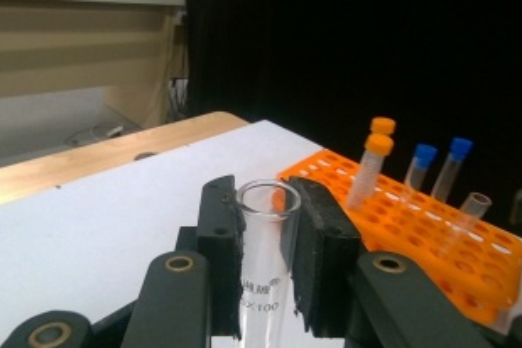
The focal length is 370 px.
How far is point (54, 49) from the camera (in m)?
1.465
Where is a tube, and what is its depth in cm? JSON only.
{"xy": [257, 311], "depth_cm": 9.8}
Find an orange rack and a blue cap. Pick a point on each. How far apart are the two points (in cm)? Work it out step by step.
Orange rack: pixel (470, 259), depth ~ 34.7 cm
Blue cap: pixel (460, 147), depth ~ 35.8 cm
Gap in the image plane ~ 10.8 cm
Depth gap = 35.8 - 34.7 = 1.1 cm
Distance = sqrt(gap in the image plane**2 + depth gap**2) = sqrt(10.8**2 + 1.1**2) = 10.9 cm
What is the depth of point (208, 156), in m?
0.525
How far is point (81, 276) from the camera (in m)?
0.311
